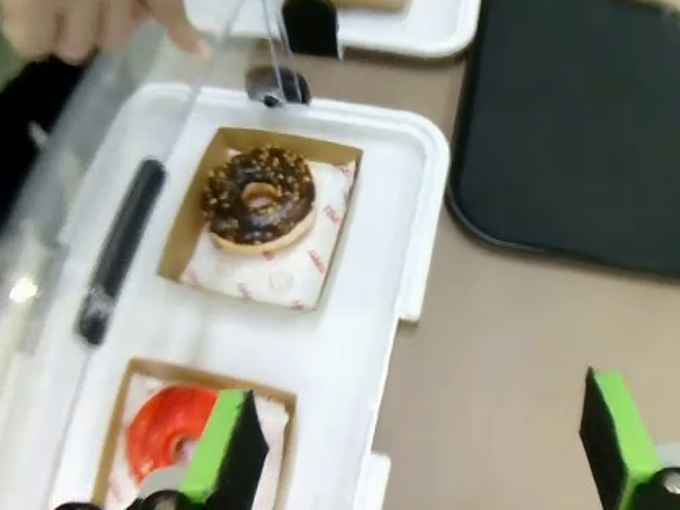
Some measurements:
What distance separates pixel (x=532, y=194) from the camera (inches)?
~18.8 in
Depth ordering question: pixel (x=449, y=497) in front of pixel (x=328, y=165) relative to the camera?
Yes
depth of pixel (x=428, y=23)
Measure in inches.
~22.0 in
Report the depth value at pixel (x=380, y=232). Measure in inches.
~18.6 in
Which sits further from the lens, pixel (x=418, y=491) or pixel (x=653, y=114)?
Pixel (x=653, y=114)
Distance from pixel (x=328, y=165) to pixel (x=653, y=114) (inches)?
~12.5 in
